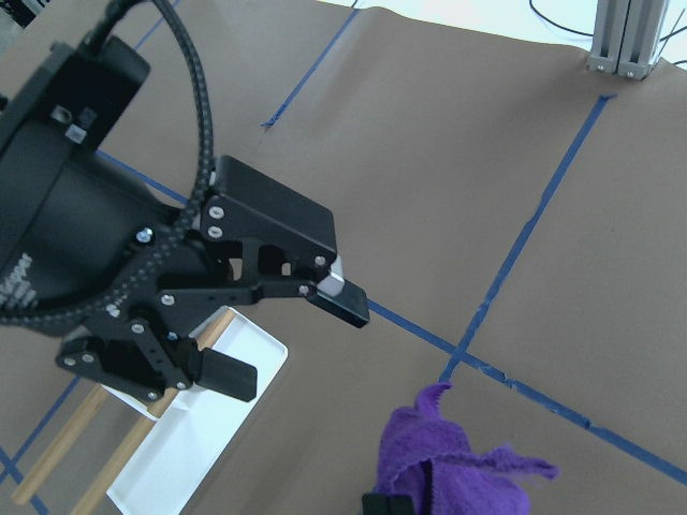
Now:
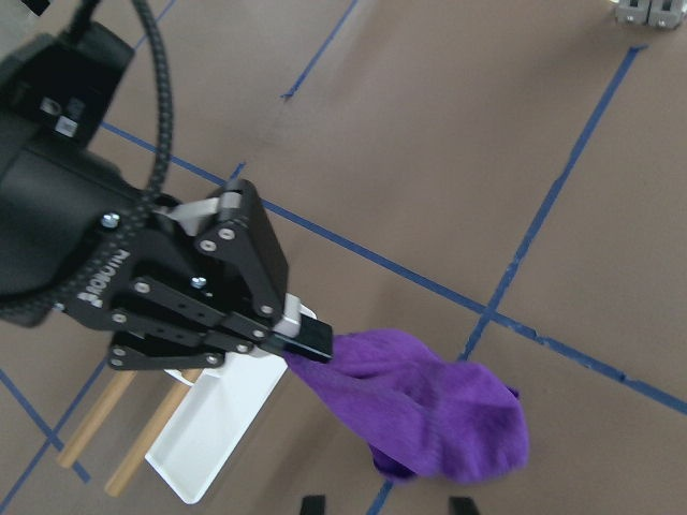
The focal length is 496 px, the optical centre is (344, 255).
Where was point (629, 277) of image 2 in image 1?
[596, 322]
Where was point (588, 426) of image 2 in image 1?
[554, 472]
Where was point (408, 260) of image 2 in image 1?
[381, 296]
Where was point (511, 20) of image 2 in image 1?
[488, 63]
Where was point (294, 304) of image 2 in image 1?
moved
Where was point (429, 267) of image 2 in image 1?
[402, 305]
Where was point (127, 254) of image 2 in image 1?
moved
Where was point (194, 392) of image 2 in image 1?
[160, 426]
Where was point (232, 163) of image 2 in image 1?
hidden
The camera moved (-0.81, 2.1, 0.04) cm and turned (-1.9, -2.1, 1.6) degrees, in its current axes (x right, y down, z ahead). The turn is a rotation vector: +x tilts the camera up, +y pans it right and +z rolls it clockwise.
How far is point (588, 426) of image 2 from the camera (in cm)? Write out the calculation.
In image 1: (554, 472)
Lens distortion: small
With the camera's turn undone = (554, 472) rotated by (1.9, 2.1, -1.6) degrees = (579, 450)
Disparity in y = 450 - 426 = 24 px
Pixels from centre = 450 - 255 = 195 px
Depth = (focal length × move down - pixels from centre × move ahead) / disparity = (496 × 2.1 - 195 × 0.04) / 24 = (1041.6 - 7.8) / 24 = 1033.8 / 24 = 43.1 cm
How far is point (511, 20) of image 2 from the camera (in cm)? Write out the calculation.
In image 1: (488, 63)
Lens distortion: small
With the camera's turn undone = (488, 63) rotated by (1.9, 2.1, -1.6) degrees = (504, 37)
Disparity in y = 37 - 20 = 17 px
Pixels from centre = 37 - 255 = -218 px
Depth = (focal length × move down - pixels from centre × move ahead) / disparity = (496 × 2.1 - (-218) × 0.04) / 17 = (1041.6 - (-8.72)) / 17 = 1050.32 / 17 = 61.8 cm
